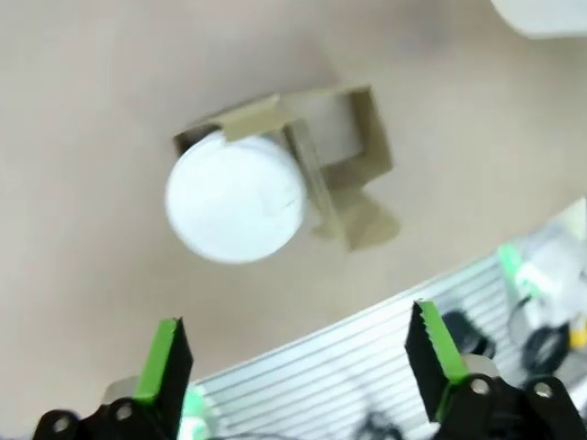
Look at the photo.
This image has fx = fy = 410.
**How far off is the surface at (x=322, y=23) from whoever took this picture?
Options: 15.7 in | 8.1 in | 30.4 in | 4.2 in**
15.7 in

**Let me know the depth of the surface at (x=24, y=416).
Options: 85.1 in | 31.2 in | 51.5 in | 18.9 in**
18.9 in

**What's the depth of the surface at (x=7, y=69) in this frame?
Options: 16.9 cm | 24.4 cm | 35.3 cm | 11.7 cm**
35.3 cm

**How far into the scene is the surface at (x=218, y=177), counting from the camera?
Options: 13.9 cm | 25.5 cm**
25.5 cm

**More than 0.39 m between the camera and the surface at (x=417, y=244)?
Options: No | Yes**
Yes

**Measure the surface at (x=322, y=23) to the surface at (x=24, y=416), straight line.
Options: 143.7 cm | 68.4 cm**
68.4 cm

